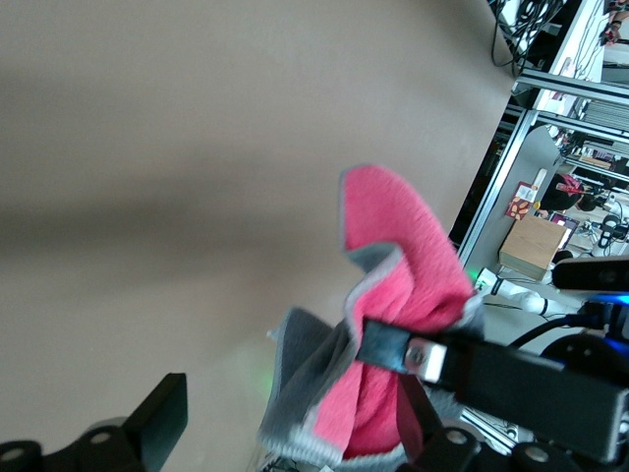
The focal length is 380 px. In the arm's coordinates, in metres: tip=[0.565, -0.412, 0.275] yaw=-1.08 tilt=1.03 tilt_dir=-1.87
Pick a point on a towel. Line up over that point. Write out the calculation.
Towel: pixel (403, 286)
Spot straight below the gripper: (293, 384)
Offset right in the picture ~ 0.041 m
Offset up in the picture ~ 0.045 m
Picture right, in the arm's axes = (cos(yaw), sin(yaw)) = (cos(-1.08), sin(-1.08)) = (0.471, -0.882)
Picture up, in the arm's axes = (-sin(yaw), cos(yaw)) = (0.882, 0.471)
Move = offset right * picture right + offset up * picture up = 0.041 * (0.471, -0.882) + 0.045 * (0.882, 0.471) = (0.059, -0.015) m
Goal = tip + move = (0.565, -0.412) + (0.059, -0.015) = (0.624, -0.427) m
Length of the move = sqrt(0.059**2 + (-0.015)**2) = 0.061 m
Lined up before moving (within 0.02 m)? 0.061 >= 0.02, so no
